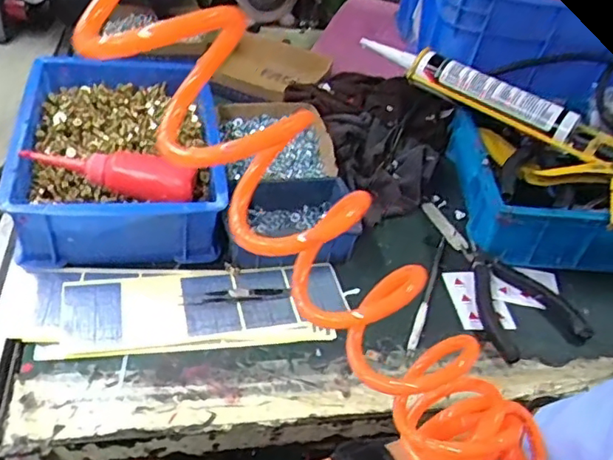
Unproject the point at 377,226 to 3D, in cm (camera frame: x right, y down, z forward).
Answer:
(8.5, -0.4, 68.6)

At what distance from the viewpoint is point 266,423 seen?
1.593ft

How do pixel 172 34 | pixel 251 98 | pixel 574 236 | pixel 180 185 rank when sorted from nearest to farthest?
pixel 172 34
pixel 180 185
pixel 574 236
pixel 251 98

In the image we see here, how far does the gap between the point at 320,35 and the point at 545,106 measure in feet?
1.687

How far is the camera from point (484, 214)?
65.7cm

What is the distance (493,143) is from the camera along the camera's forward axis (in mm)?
742

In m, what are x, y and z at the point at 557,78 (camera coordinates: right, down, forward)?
(0.334, -0.202, 0.768)

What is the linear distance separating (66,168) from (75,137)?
0.286 feet

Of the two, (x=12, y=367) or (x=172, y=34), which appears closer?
(x=172, y=34)

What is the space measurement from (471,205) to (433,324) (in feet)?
0.595

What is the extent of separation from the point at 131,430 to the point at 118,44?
33.8 centimetres

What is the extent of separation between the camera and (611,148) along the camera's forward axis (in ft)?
2.204

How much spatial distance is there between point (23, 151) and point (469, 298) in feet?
1.578

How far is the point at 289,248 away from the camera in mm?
263

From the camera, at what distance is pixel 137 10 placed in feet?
3.239

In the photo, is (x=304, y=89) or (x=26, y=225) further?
(x=304, y=89)

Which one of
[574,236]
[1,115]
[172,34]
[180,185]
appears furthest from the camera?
[1,115]

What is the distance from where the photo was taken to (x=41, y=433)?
1.487 ft

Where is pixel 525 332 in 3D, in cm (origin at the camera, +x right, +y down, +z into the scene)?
(22.5, 10.5, 59.2)

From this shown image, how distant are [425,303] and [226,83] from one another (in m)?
0.453

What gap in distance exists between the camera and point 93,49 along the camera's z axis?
0.766ft

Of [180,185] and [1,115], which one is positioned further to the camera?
[1,115]

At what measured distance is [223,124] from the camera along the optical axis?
0.782 m
